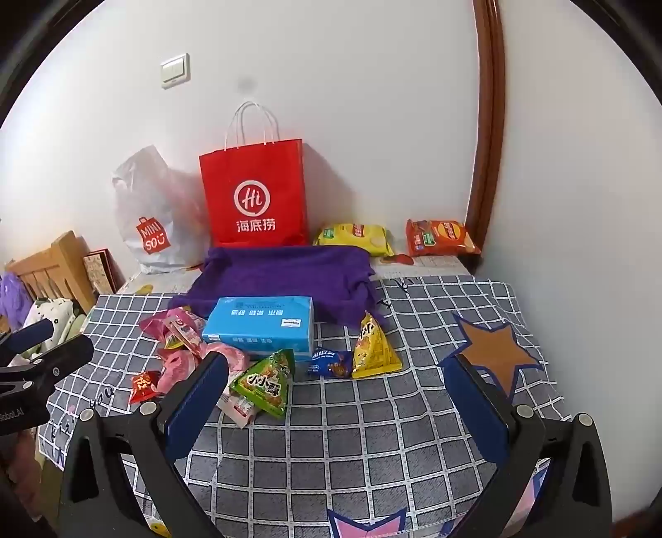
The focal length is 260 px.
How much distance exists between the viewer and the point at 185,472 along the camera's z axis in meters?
0.197

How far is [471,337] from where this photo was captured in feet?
1.227

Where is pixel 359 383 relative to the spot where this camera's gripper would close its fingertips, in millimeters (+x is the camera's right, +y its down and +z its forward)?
(30, 99, 192)

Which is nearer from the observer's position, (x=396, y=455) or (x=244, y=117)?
(x=396, y=455)

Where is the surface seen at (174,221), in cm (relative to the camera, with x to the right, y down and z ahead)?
(-37.4, -13.9, 49.4)

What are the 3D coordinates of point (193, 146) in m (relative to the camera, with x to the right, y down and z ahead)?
(-0.368, -0.350, 0.519)

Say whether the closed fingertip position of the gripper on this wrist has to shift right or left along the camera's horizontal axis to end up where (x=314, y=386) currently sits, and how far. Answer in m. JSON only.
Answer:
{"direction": "left", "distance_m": 0.030}

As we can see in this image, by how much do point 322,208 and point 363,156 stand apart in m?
0.176

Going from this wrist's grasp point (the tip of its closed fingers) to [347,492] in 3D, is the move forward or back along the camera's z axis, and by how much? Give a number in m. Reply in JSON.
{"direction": "forward", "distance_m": 0.072}

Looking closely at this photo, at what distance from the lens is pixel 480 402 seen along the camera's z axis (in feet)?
0.228

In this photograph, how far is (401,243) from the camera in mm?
671

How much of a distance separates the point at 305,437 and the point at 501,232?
63.7 centimetres

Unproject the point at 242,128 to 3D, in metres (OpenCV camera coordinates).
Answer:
(-0.227, -0.373, 0.510)

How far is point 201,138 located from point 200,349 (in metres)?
0.525

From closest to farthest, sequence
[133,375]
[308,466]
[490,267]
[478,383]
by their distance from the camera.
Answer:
1. [478,383]
2. [308,466]
3. [133,375]
4. [490,267]

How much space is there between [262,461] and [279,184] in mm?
497

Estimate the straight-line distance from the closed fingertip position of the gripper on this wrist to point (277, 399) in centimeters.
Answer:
17.8

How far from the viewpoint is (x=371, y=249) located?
58.9 centimetres

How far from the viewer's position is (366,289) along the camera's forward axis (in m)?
0.440

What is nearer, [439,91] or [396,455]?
[396,455]

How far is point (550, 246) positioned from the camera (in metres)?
0.380

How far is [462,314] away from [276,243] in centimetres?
42.8

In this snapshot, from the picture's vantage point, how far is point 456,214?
669mm

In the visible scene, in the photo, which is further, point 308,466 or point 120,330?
point 120,330

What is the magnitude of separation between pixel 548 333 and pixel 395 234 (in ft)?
1.580

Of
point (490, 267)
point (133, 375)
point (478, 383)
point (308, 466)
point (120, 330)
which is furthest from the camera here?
point (490, 267)

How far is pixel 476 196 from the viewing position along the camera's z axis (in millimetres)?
604
